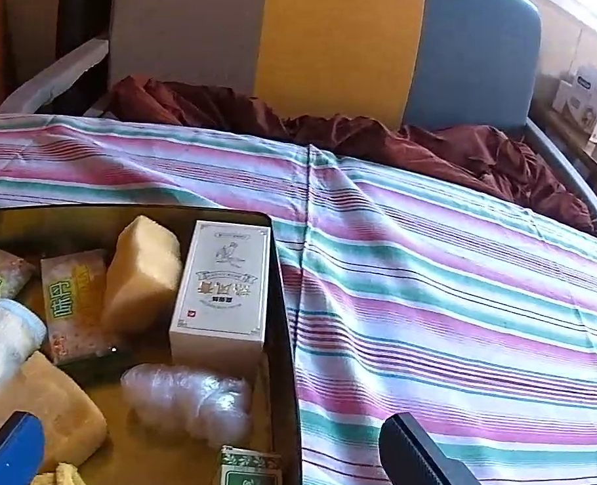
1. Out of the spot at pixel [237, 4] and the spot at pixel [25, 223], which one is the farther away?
The spot at pixel [237, 4]
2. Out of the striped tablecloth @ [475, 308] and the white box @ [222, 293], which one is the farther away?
The striped tablecloth
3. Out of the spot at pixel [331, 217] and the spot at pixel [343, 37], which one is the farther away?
The spot at pixel [343, 37]
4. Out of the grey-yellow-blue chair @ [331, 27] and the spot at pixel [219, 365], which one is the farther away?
The grey-yellow-blue chair @ [331, 27]
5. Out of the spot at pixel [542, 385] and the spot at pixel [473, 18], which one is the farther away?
The spot at pixel [473, 18]
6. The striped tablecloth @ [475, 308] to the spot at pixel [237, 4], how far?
83.6 centimeters
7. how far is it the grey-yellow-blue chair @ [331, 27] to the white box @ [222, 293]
84.7 centimeters
